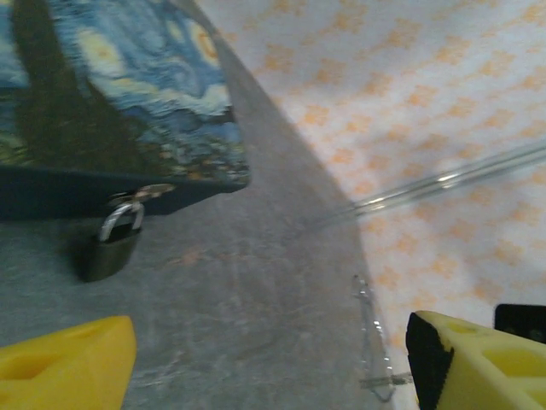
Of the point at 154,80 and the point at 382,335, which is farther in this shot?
the point at 382,335

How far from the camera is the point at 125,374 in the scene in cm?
8.8

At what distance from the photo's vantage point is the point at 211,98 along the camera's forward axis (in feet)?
0.743

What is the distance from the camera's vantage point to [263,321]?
0.334 meters

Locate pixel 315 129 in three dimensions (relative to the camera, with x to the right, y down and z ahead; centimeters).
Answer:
(9.4, -15.5, 68.1)

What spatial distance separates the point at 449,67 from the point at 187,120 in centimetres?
55.5

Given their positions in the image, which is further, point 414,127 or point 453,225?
point 453,225

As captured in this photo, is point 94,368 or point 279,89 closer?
point 94,368

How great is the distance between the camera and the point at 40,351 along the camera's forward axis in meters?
0.073

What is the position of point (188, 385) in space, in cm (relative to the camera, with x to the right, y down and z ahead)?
(-5.6, 12.4, 22.9)

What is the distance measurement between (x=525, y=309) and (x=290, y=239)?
266 millimetres

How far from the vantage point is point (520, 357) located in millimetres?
69

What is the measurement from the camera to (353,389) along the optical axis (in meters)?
0.481

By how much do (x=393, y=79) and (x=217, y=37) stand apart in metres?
0.324

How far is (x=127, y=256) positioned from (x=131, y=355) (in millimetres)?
122

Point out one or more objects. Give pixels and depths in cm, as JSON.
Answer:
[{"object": "small dark padlock", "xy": [111, 248], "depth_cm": 18.1}]

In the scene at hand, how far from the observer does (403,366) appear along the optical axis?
0.698 m

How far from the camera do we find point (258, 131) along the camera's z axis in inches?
18.70
